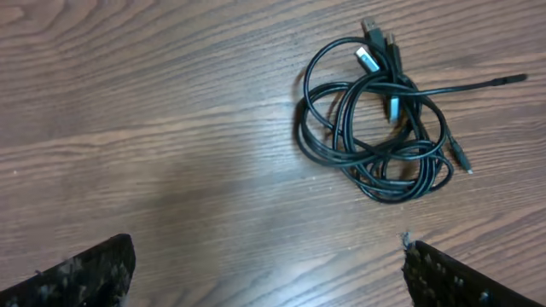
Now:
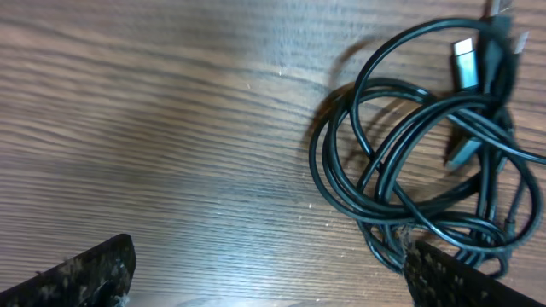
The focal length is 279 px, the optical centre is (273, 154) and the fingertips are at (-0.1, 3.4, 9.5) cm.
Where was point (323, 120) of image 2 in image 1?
[298, 121]
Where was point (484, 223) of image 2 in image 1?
[421, 142]
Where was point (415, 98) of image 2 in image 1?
[343, 88]
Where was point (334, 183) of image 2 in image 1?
[319, 152]
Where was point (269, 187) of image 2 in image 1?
[283, 173]
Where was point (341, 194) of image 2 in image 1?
[325, 156]
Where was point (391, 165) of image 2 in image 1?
[346, 128]
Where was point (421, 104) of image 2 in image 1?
[347, 89]
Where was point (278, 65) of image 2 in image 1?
[260, 100]
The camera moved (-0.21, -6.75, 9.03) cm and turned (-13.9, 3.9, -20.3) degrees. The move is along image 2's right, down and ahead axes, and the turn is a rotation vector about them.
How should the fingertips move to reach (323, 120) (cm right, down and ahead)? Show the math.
Match in image 1: (298, 121)
Lens distortion: small
Corrected for the turn = (298, 121) rotated by (13.9, -3.9, 20.3) degrees = (303, 59)
Shift in y = 59 - 120 = -61 px
Pixels from centre = 59 - 154 = -95 px
Depth = (focal length * move down - pixels from centre * move ahead) / shift = (279 * (-6.75) - (-95) * 9.03) / (-61) = (-1883.25 - (-857.85)) / (-61) = -1025.4 / (-61) = 16.8 cm
Right of the camera = (x - centre x) * depth / focal length = (323 - 273) * 16.8 / 279 = 3.0 cm
Down from the camera = (y - centre y) * depth / focal length = (120 - 154) * 16.8 / 279 = -2.0 cm
From the fingertips = (right, down, depth) - fingertips = (3.0, -2.0, 16.8) - (-0.1, 3.4, 9.5) = (3.1, -5.4, 7.3) cm
Between the fingers? no
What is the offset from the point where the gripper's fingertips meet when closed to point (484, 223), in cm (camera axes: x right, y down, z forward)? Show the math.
Match in image 1: (421, 142)
Lens distortion: small
Corrected for the turn = (421, 142) rotated by (13.9, -3.9, 20.3) degrees = (407, 124)
Shift in y = 124 - 223 = -99 px
Pixels from centre = 124 - 154 = -30 px
Depth = (focal length * move down - pixels from centre * move ahead) / shift = (279 * (-6.75) - (-30) * 9.03) / (-99) = (-1883.25 - (-270.9)) / (-99) = -1612.35 / (-99) = 16.3 cm
Right of the camera ≈ 12.5 cm
Down from the camera ≈ 4.1 cm
From the fingertips = (right, down, depth) - fingertips = (12.5, 4.1, 16.3) - (-0.1, 3.4, 9.5) = (12.6, 0.7, 6.8) cm
Between the fingers? no
